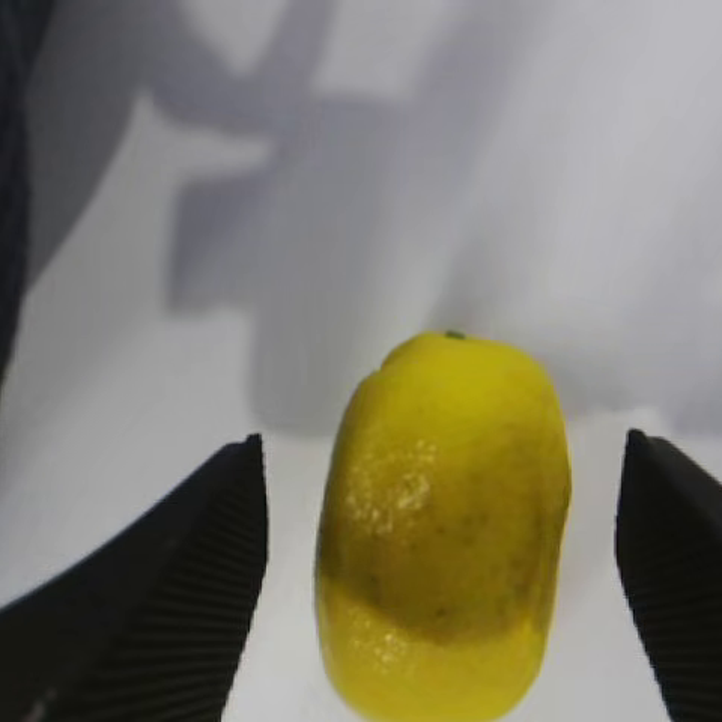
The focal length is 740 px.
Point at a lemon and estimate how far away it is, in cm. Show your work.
Location: (447, 492)
Opposite edges: (322, 512), (558, 548)
Size in the image = sqrt((558 - 322)^2 + (548 - 512)^2) = 239 px
True size ≈ 3.9 cm
Distance from the camera = focal length * true size / size in the image = 740 * 3.9 / 239 = 12.1 cm
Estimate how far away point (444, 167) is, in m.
0.167
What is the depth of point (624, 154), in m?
0.164
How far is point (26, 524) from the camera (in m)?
0.165
